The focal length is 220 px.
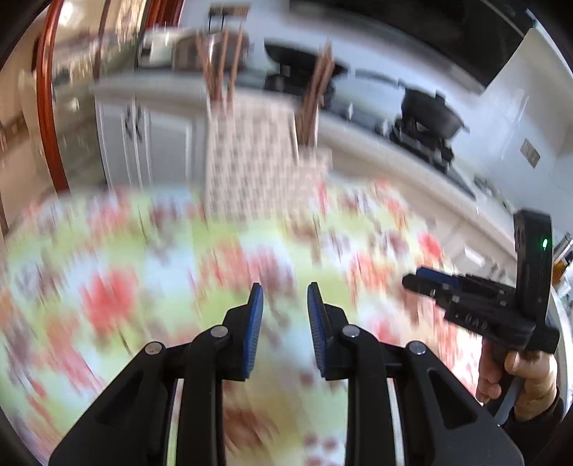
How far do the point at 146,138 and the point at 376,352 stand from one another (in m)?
0.893

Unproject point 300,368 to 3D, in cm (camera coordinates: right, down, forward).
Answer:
(1.4, 12.4, 18.0)

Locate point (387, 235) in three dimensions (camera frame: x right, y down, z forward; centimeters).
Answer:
(18.0, -0.1, 35.9)

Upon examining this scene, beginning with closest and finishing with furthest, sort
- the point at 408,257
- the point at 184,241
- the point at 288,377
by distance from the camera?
the point at 288,377 → the point at 184,241 → the point at 408,257

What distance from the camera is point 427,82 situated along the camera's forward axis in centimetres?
64.3

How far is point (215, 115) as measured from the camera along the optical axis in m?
0.164

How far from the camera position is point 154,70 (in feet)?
2.253

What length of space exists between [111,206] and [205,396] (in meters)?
0.314

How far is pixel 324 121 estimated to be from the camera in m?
0.435

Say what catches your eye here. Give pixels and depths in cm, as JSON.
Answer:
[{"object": "white woven utensil holder", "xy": [251, 158], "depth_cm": 21.2}, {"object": "white kitchen counter", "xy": [358, 129], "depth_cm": 46.7}, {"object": "black pot", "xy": [430, 111], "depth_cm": 47.5}, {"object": "floral cloth", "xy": [143, 269], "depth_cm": 20.3}]

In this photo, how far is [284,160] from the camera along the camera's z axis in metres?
0.227

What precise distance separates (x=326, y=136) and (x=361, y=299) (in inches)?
13.94

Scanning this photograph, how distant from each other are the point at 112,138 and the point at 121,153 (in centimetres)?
9.5

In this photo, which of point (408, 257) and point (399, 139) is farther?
point (399, 139)

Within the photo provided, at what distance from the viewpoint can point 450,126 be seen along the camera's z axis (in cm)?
47.1

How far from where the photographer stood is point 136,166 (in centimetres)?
75.4

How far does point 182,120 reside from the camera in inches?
21.93

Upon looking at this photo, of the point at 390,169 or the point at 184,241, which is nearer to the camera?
the point at 184,241
